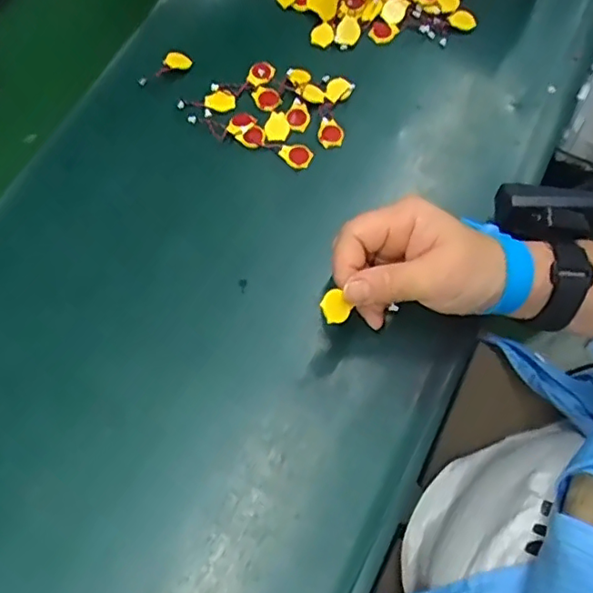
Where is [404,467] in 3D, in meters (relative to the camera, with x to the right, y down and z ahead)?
(0.069, 0.109, 0.374)

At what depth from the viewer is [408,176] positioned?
455 mm

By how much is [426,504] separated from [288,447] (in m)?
0.23

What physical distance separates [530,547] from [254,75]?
0.41m

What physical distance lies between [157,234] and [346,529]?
0.24 meters

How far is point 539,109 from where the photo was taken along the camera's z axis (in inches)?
18.74

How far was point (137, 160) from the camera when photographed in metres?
0.46

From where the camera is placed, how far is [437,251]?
1.131 ft

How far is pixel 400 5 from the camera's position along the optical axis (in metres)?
0.52

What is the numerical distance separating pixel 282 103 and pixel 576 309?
10.73 inches

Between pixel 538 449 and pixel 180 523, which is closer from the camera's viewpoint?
pixel 180 523

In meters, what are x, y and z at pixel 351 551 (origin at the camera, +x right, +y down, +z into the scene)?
(0.033, 0.154, 0.353)

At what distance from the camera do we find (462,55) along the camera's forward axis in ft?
1.65

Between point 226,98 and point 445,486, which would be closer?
point 226,98

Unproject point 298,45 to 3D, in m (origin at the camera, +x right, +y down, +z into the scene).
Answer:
(0.002, -0.217, 0.508)

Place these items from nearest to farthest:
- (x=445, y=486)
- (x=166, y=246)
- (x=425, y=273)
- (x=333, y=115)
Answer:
(x=425, y=273)
(x=166, y=246)
(x=333, y=115)
(x=445, y=486)

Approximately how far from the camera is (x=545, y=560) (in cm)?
31.1

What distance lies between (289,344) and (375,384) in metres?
0.06

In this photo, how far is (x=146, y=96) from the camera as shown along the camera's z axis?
0.48m

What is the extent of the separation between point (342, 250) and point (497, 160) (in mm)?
179

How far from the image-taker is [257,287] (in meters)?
0.42

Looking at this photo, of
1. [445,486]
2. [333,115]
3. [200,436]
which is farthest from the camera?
[445,486]

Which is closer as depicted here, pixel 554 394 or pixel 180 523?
pixel 180 523
